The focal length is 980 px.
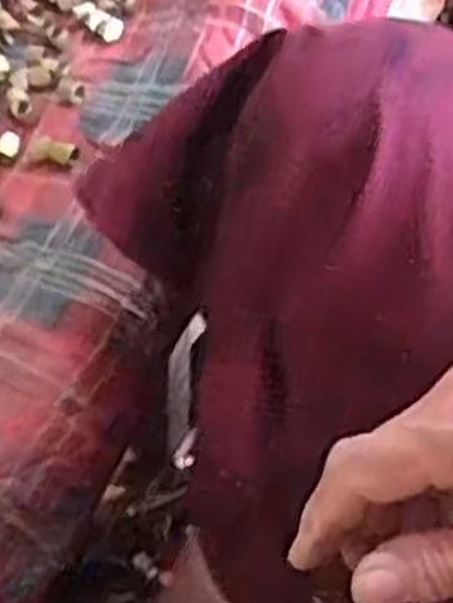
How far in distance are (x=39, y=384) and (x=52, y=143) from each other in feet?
0.453

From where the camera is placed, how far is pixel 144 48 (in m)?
0.570

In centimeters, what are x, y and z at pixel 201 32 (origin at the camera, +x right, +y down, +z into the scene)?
(-1.3, -14.5, 54.6)

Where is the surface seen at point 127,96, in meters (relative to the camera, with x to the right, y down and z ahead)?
(-0.054, -0.112, 0.551)

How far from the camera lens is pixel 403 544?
0.297 metres

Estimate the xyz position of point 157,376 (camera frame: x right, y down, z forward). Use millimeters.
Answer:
(-35, 38, 502)

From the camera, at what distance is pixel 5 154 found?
55.0 cm

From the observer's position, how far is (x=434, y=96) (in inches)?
14.43

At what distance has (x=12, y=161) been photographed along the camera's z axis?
1.793 ft

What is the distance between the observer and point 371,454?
29.4 cm

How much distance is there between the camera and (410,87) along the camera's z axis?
365 mm

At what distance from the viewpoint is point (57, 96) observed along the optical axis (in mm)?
565

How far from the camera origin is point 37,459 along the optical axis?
1.521 ft
